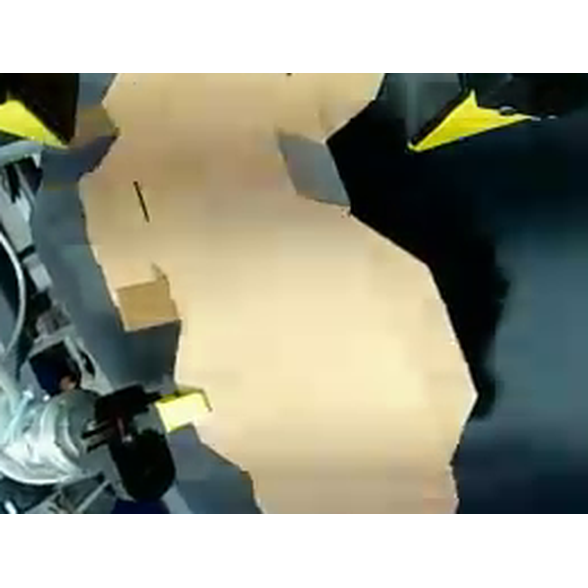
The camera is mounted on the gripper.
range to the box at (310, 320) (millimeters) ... 300
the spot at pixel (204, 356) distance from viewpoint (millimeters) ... 364
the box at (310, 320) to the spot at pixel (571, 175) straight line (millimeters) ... 177
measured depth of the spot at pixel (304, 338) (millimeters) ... 306
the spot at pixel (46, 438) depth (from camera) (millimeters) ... 448
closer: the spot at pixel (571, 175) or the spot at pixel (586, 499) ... spot at pixel (571, 175)
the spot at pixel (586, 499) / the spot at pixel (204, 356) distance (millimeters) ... 297
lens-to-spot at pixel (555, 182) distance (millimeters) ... 194
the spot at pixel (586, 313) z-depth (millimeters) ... 208
